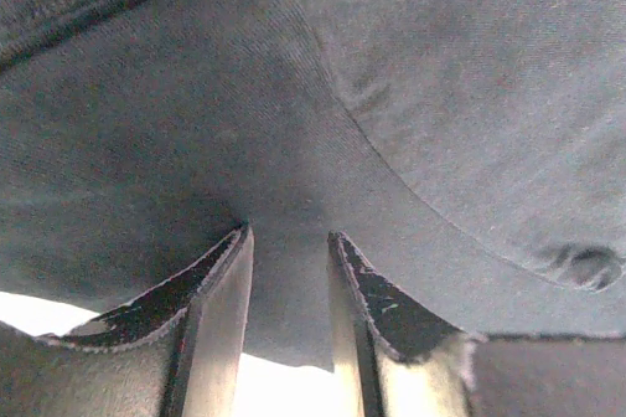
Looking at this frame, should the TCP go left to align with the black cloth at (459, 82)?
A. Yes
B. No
B
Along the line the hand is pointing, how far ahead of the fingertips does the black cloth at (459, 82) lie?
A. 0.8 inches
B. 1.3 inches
B
